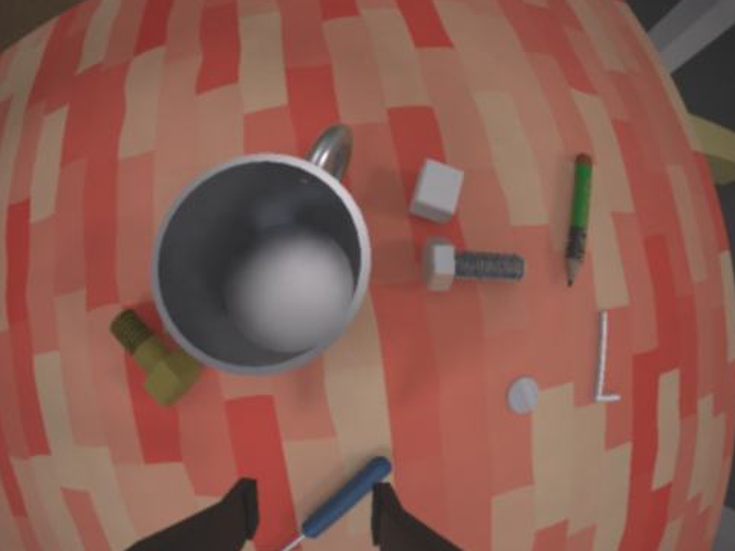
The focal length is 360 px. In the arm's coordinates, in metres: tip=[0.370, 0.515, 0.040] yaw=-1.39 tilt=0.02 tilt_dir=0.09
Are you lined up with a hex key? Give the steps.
Hex key: at (601, 363)
Going straight down, the gripper lands at: (322, 450)
Error right in the image ~ 0.181 m
Error up in the image ~ 0.048 m
Image right, in the arm's axes = (cos(yaw), sin(yaw)) = (cos(-1.39), sin(-1.39)) = (0.180, -0.984)
Image up, in the arm's axes = (-sin(yaw), cos(yaw)) = (0.984, 0.180)
Move = error right * image right + error up * image up = 0.181 * (0.180, -0.984) + 0.048 * (0.984, 0.180) = (0.080, -0.169) m
Goal = tip + move = (0.370, 0.515) + (0.080, -0.169) = (0.450, 0.346) m
Length of the move = sqrt(0.080**2 + (-0.169)**2) = 0.187 m
Lined up (within 0.02 m)? 0.187 >= 0.02, so no
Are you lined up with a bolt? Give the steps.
Bolt: at (156, 358)
Going straight down, the gripper lands at: (322, 450)
Error right in the image ~ -0.088 m
Error up in the image ~ 0.053 m
Image right, in the arm's axes = (cos(yaw), sin(yaw)) = (cos(-1.39), sin(-1.39)) = (0.180, -0.984)
Image up, in the arm's axes = (-sin(yaw), cos(yaw)) = (0.984, 0.180)
Move = error right * image right + error up * image up = -0.088 * (0.180, -0.984) + 0.053 * (0.984, 0.180) = (0.036, 0.096) m
Goal = tip + move = (0.370, 0.515) + (0.036, 0.096) = (0.406, 0.611) m
Length of the move = sqrt(0.036**2 + 0.096**2) = 0.103 m
Lined up (within 0.02 m)? 0.103 >= 0.02, so no
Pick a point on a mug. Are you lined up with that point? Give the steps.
Mug: at (264, 259)
Going straight down, the gripper lands at: (322, 450)
Error right in the image ~ -0.033 m
Error up in the image ~ 0.108 m
Image right, in the arm's axes = (cos(yaw), sin(yaw)) = (cos(-1.39), sin(-1.39)) = (0.180, -0.984)
Image up, in the arm's axes = (-sin(yaw), cos(yaw)) = (0.984, 0.180)
Move = error right * image right + error up * image up = -0.033 * (0.180, -0.984) + 0.108 * (0.984, 0.180) = (0.100, 0.052) m
Goal = tip + move = (0.370, 0.515) + (0.100, 0.052) = (0.470, 0.567) m
Length of the move = sqrt(0.100**2 + 0.052**2) = 0.113 m
Lined up (within 0.02 m)? 0.113 >= 0.02, so no
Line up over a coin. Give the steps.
Coin: at (522, 395)
Going straight down, the gripper lands at: (322, 450)
Error right in the image ~ 0.120 m
Error up in the image ~ 0.030 m
Image right, in the arm's axes = (cos(yaw), sin(yaw)) = (cos(-1.39), sin(-1.39)) = (0.180, -0.984)
Image up, in the arm's axes = (-sin(yaw), cos(yaw)) = (0.984, 0.180)
Move = error right * image right + error up * image up = 0.120 * (0.180, -0.984) + 0.030 * (0.984, 0.180) = (0.051, -0.113) m
Goal = tip + move = (0.370, 0.515) + (0.051, -0.113) = (0.421, 0.402) m
Length of the move = sqrt(0.051**2 + (-0.113)**2) = 0.124 m
Lined up to begin with (within 0.02 m)? 0.124 >= 0.02, so no
